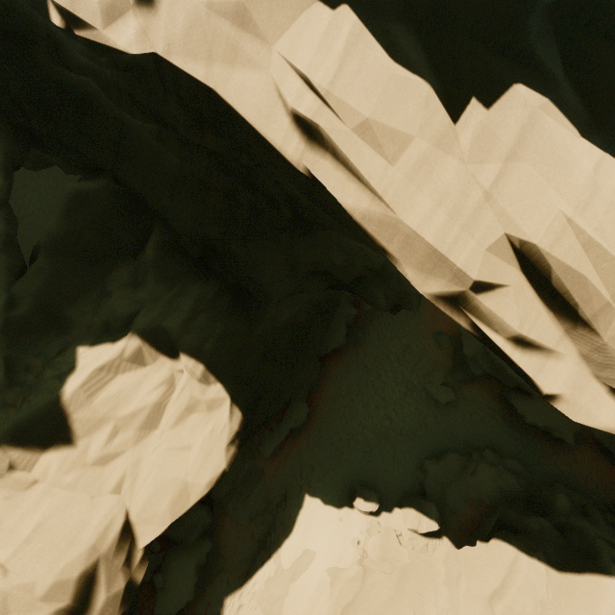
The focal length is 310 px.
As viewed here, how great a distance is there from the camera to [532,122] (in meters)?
4.78

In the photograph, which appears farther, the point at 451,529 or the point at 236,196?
the point at 451,529

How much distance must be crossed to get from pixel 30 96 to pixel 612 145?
562 inches

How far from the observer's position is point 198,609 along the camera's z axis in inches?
481

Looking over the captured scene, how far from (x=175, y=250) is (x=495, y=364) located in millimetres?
20267

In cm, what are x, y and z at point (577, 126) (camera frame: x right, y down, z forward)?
(427, -287, 488)

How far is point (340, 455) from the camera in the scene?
16.5 metres

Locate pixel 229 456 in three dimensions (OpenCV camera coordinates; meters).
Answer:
(-2.90, 5.52, 11.37)

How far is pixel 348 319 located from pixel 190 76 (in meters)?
15.4

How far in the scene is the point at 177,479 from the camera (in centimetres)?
1045

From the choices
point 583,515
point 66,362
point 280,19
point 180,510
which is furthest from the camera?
point 583,515

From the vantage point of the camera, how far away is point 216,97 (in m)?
6.06

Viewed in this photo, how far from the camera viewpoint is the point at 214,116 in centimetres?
679

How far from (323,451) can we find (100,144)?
1637cm

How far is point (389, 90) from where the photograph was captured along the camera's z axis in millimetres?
5035

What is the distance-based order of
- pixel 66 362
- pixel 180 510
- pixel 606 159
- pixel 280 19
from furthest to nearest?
pixel 180 510
pixel 66 362
pixel 280 19
pixel 606 159

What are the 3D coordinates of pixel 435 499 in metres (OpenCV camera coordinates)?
(6.49, 9.70, 15.56)

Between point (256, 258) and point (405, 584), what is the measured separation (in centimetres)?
1299

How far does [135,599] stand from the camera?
9695 millimetres

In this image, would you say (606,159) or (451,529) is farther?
(451,529)

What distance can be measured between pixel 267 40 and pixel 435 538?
19.3 meters

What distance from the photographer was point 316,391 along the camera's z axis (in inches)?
688

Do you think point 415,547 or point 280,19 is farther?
point 415,547
